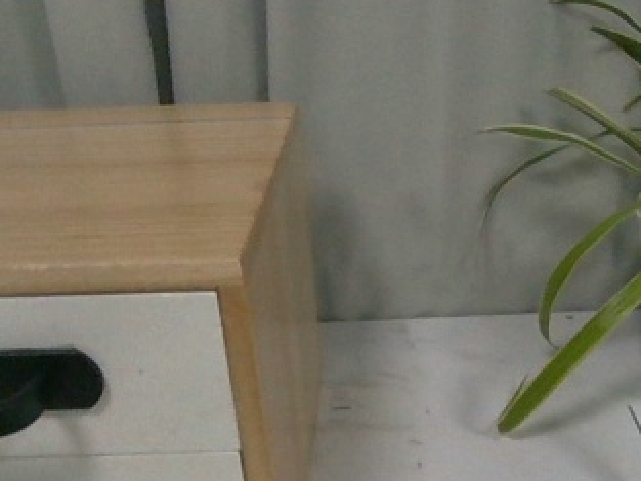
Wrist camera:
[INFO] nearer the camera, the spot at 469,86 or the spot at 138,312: The spot at 138,312.
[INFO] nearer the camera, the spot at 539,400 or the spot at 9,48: The spot at 539,400.
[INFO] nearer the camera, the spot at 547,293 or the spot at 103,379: The spot at 103,379.
